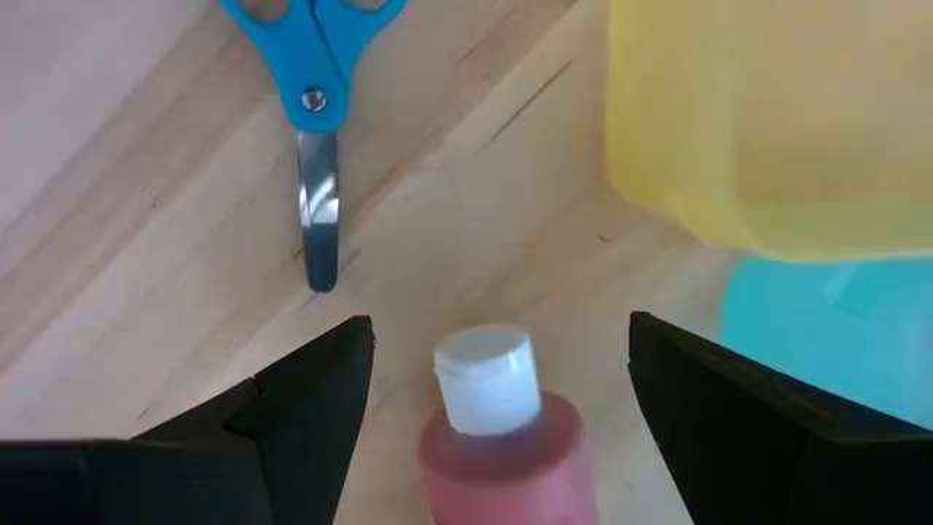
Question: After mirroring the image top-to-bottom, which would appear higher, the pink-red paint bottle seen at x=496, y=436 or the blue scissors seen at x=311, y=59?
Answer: The pink-red paint bottle.

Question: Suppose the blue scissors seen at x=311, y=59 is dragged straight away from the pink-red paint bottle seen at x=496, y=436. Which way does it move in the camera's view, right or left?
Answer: Left.

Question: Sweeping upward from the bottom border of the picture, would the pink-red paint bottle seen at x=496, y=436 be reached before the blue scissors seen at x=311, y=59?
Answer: Yes.

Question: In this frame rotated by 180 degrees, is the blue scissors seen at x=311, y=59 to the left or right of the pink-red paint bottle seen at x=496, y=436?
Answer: Right.

